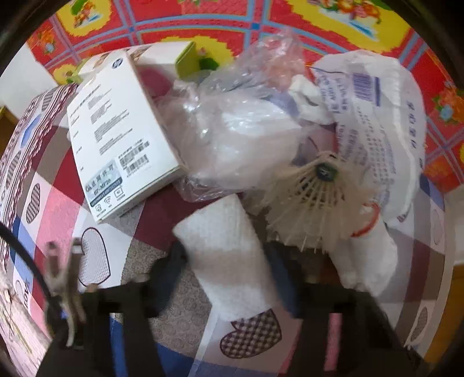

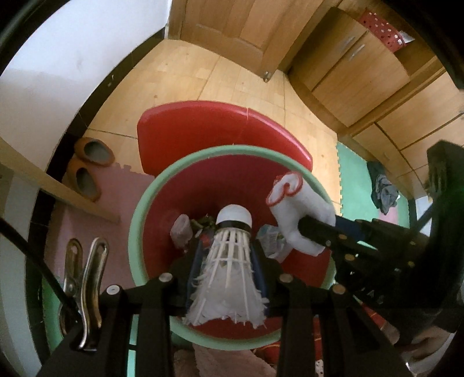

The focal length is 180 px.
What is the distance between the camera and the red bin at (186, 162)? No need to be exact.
8 inches

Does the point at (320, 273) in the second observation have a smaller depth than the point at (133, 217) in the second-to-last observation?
no

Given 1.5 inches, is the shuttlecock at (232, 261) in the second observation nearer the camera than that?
no

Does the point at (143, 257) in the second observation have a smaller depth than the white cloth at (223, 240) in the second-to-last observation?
no

